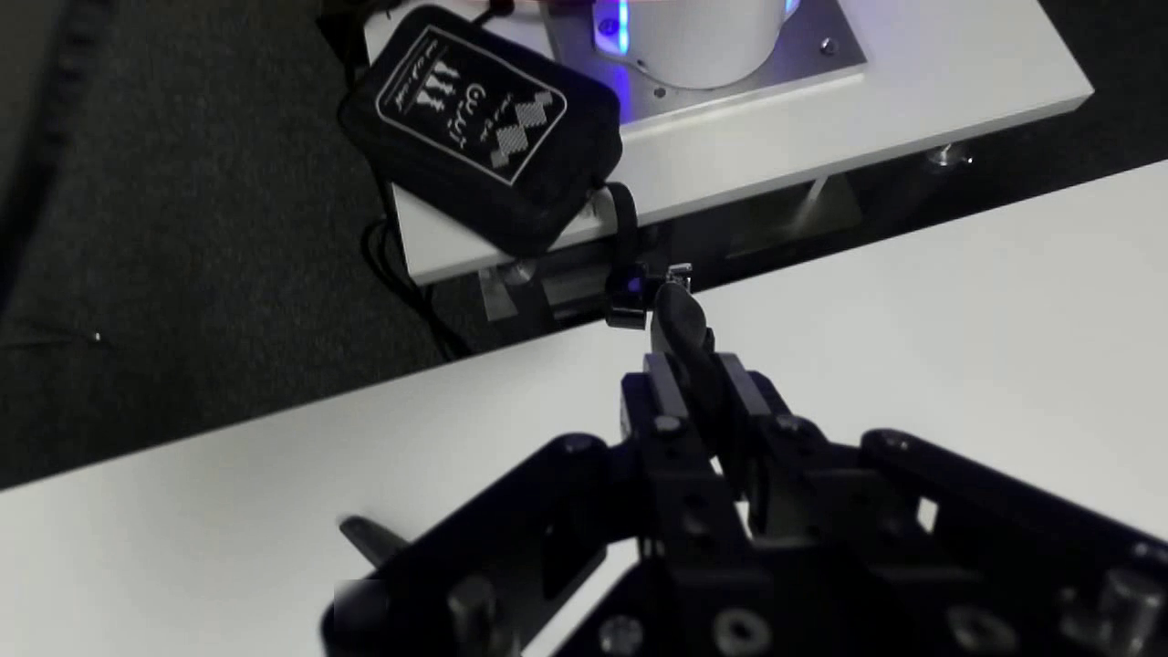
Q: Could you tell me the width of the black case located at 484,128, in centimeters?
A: 14.7
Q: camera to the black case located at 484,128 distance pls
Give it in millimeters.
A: 478
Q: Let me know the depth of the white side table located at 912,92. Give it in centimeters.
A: 54.7
